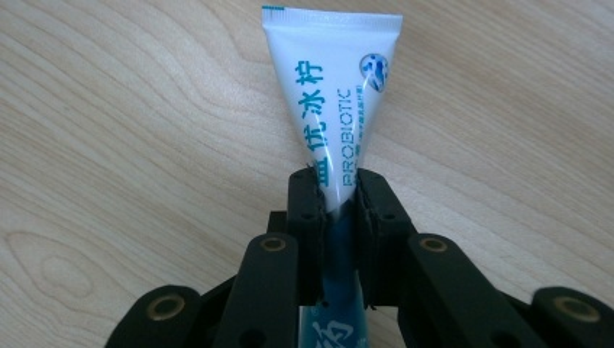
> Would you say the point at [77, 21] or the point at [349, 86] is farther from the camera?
The point at [77, 21]
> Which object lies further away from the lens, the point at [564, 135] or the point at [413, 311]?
The point at [564, 135]
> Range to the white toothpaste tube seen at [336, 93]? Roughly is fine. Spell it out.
Eighty-three millimetres
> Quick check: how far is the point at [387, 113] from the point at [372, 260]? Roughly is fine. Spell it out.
Seventy-seven millimetres
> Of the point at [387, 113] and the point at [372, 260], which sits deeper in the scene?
The point at [387, 113]
